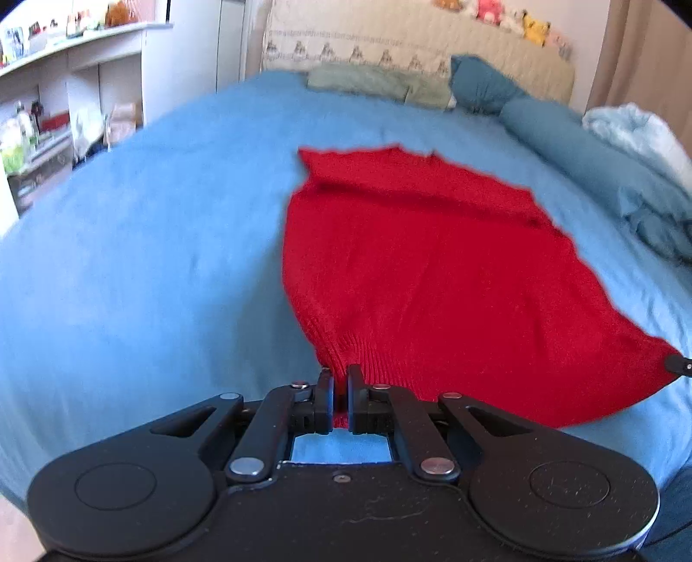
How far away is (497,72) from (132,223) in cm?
178.0

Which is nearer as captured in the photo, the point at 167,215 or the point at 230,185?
the point at 167,215

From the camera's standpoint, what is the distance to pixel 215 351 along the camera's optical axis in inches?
8.66

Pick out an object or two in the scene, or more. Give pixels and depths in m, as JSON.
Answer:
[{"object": "blue bedsheet", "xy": [152, 260], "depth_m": 0.275}, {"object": "green pillow", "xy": [376, 82], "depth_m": 1.132}, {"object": "beige headboard", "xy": [433, 43], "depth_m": 1.266}, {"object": "red knit garment", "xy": [424, 277], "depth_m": 0.310}]

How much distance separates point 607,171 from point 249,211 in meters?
0.871

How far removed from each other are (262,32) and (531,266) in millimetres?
1948

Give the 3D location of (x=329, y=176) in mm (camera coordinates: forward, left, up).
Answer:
(433, 23, 177)

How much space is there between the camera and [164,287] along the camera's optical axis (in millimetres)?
254

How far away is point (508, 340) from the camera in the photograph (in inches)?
10.33

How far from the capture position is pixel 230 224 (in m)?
0.332

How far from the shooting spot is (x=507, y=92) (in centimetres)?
123.2

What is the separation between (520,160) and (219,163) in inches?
31.61

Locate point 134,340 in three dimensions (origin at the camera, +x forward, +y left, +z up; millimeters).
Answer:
(212, 165, -31)

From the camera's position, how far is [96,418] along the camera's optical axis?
0.161 meters

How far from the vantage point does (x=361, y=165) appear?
0.486 meters

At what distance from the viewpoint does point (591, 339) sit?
0.279 m

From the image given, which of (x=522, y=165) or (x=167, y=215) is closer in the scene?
(x=167, y=215)

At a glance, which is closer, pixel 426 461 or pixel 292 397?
pixel 426 461
